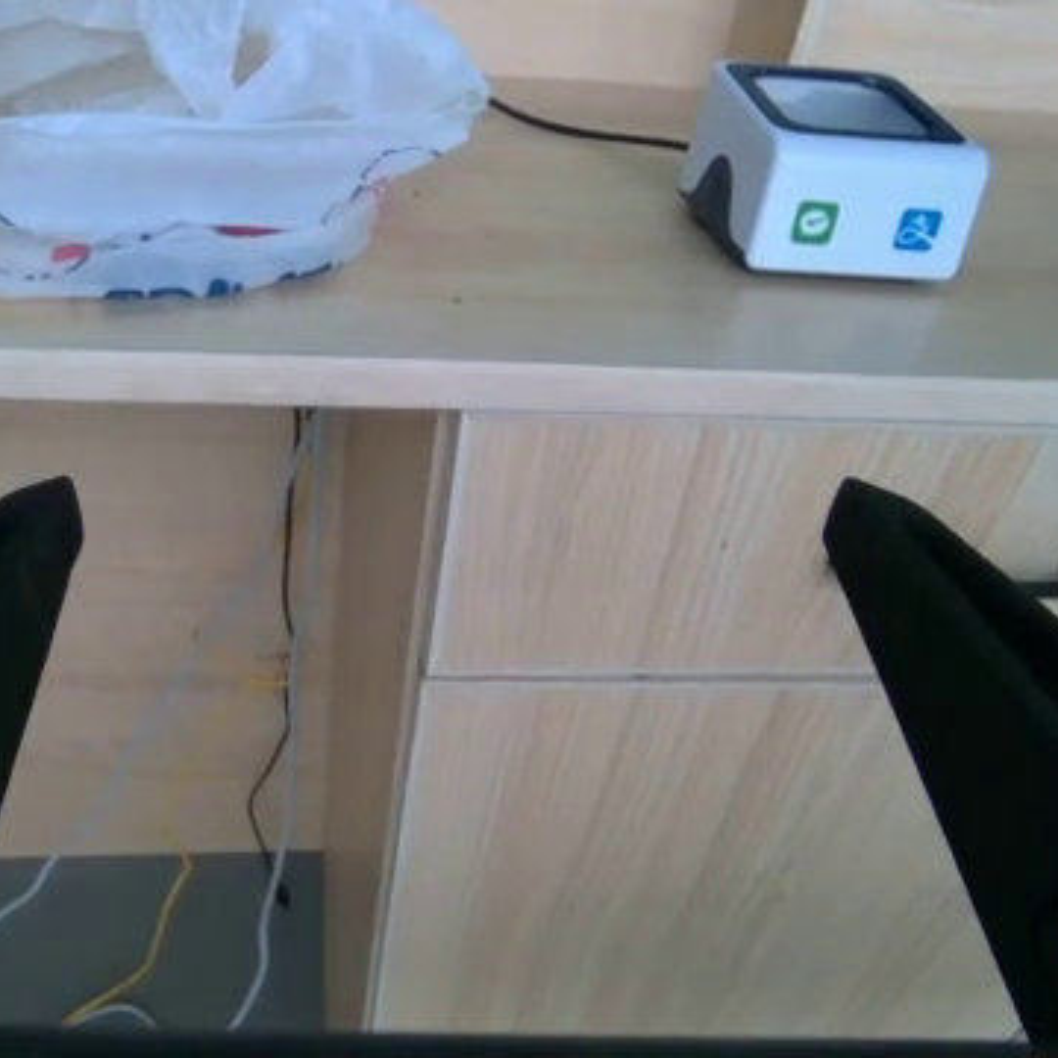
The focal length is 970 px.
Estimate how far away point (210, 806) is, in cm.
115.5
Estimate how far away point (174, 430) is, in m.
0.843
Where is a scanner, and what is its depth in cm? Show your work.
Location: (836, 177)
Endpoints: (687, 162), (985, 187)
Span in the image = √((985 - 687)² + (187 - 162)²) = 299 px
Real span ≈ 12.6 cm
Depth = focal length × real span / span in the image = 970 × 12.6 / 299 = 40.9 cm
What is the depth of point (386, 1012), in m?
0.575
